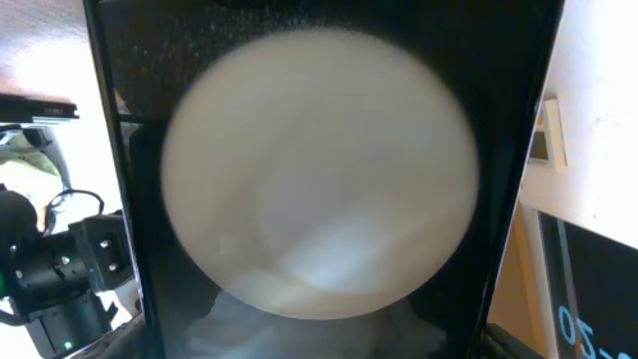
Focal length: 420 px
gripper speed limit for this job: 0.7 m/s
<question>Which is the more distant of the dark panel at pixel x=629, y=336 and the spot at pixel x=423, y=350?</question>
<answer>the dark panel at pixel x=629, y=336</answer>
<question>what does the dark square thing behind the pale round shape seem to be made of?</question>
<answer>it looks like smooth, glossy black plastic or glass.</answer>
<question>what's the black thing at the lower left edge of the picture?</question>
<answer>part of a robot arm, it looks like</answer>
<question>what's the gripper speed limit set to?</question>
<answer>0.7 m/s</answer>
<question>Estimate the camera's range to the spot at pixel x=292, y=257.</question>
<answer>8.2 cm</answer>
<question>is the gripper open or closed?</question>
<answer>looks open, around the dark square thing</answer>
